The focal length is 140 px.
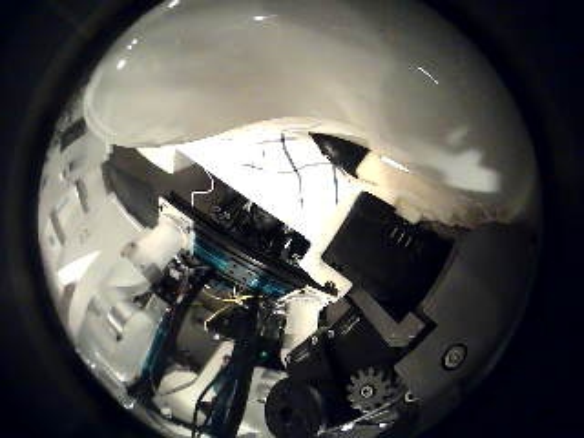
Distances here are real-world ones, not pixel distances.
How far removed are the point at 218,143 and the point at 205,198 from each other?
38.32 inches

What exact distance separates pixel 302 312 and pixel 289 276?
13.0 cm

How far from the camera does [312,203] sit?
0.30 metres

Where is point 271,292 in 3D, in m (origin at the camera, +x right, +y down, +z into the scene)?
(-0.067, 0.258, 0.425)

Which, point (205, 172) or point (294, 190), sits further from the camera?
point (205, 172)

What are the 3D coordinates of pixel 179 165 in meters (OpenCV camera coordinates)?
(-0.651, -0.297, 0.643)

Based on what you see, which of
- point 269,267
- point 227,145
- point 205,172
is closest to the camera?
point 227,145

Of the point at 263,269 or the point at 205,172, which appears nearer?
the point at 263,269

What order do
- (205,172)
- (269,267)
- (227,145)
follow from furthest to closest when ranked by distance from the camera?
(205,172) → (269,267) → (227,145)

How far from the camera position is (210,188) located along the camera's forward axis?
0.99 m

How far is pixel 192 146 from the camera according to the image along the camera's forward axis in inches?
10.32

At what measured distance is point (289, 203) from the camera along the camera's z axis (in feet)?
1.01

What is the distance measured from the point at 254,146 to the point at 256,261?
272mm

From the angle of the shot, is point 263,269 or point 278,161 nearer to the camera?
point 278,161

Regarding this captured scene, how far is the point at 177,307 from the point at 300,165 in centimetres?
42.1

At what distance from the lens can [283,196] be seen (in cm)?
30.0

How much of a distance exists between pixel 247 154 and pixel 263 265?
27.1cm

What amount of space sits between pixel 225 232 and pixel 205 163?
17.8cm

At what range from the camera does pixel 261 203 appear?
1.033 feet

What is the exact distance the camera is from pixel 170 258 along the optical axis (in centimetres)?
26.8

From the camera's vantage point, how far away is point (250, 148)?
0.838ft

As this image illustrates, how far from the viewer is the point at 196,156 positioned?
272 mm

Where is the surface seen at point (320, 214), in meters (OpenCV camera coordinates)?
(0.066, -0.003, 0.307)
